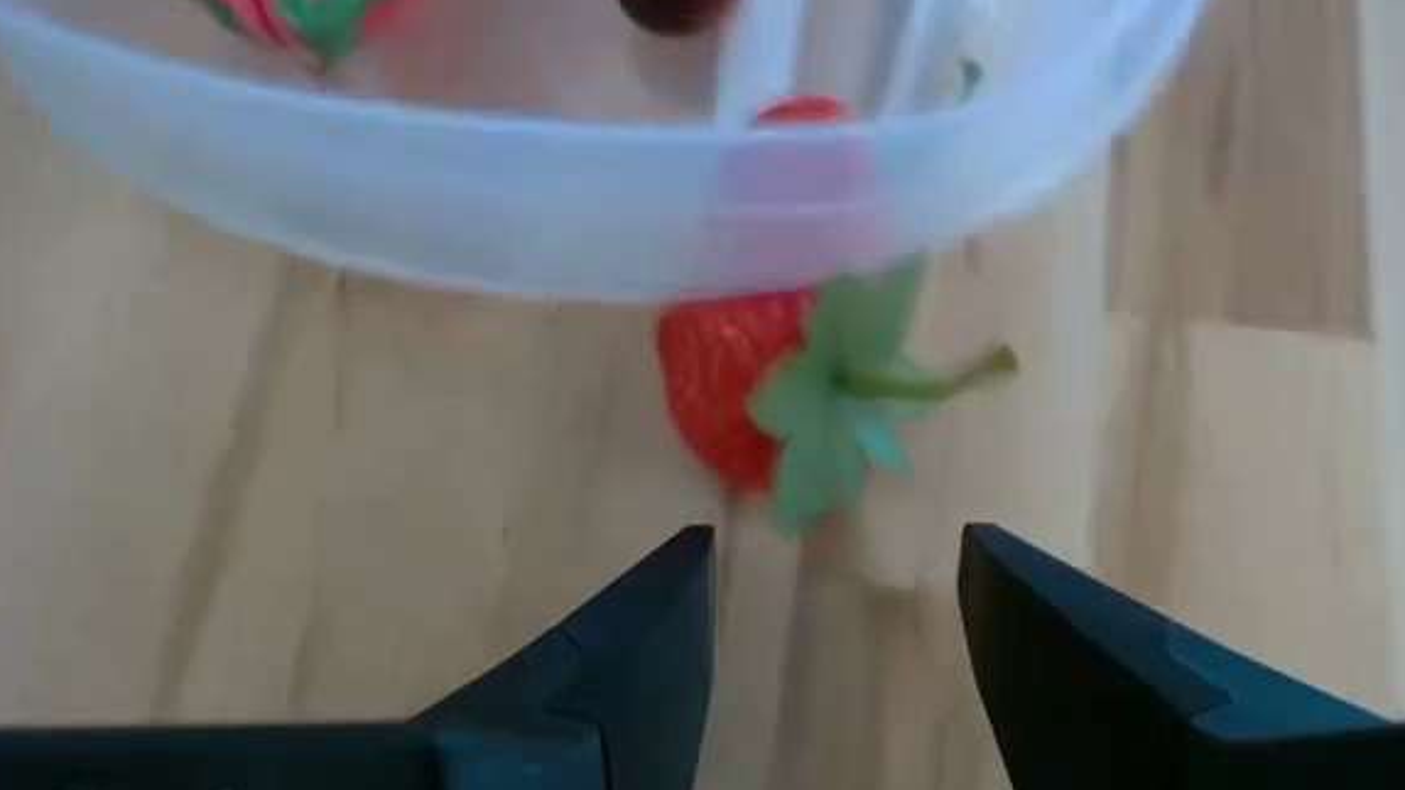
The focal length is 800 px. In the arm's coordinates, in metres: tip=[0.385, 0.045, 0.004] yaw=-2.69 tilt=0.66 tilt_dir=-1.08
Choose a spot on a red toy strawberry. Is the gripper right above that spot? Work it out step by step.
Red toy strawberry: pixel (719, 381)
Where the gripper would land: (834, 576)
Offset right in the picture ≈ -0.015 m
Offset up in the picture ≈ 0.023 m
Picture right, in the arm's axes = (cos(yaw), sin(yaw)) = (cos(-2.69), sin(-2.69)) = (-0.900, -0.436)
Picture up, in the arm's axes = (-sin(yaw), cos(yaw)) = (0.436, -0.900)
Move = offset right × picture right + offset up × picture up = -0.015 × (-0.900, -0.436) + 0.023 × (0.436, -0.900) = (0.024, -0.014) m
Target = tip + move = (0.385, 0.045) + (0.024, -0.014) = (0.409, 0.031) m
Length of the move = √(0.024² + (-0.014)²) = 0.028 m
Lined up (within 0.02 m)? 0.028 ≥ 0.02, so no
